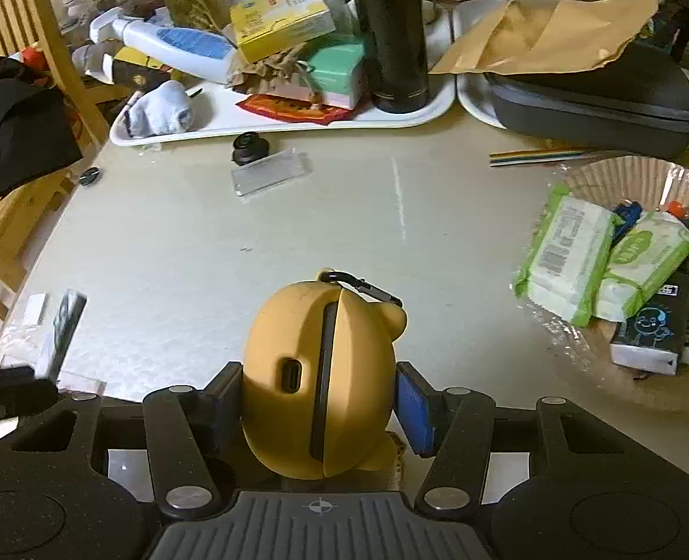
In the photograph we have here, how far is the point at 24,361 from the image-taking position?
0.353 meters

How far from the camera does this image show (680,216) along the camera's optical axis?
294 millimetres

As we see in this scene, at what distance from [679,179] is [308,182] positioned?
34.9 centimetres

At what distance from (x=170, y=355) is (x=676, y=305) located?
0.379 m

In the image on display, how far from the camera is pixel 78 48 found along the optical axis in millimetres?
799

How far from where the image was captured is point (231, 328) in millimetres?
339

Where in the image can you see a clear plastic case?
(270, 172)

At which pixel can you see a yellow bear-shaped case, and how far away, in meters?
(319, 376), 0.119 meters

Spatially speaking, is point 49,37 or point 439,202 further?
point 49,37

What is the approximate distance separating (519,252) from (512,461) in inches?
6.33

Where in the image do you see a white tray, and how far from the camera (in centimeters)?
(219, 130), 45.3 centimeters

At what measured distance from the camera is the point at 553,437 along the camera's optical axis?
0.236 ft

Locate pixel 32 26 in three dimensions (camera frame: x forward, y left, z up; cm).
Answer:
(57.1, 58.3, 47.9)

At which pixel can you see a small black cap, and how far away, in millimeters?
(247, 147), 419 millimeters

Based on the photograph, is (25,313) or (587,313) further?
(25,313)

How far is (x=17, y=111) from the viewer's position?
563mm

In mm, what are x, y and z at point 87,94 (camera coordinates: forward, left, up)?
(697, 497, 360)

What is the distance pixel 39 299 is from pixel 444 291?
0.407m

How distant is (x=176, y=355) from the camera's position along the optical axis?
334 millimetres

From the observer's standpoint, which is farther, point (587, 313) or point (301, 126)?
point (301, 126)

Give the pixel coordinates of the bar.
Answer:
[65,323]

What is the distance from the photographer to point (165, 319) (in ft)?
1.160
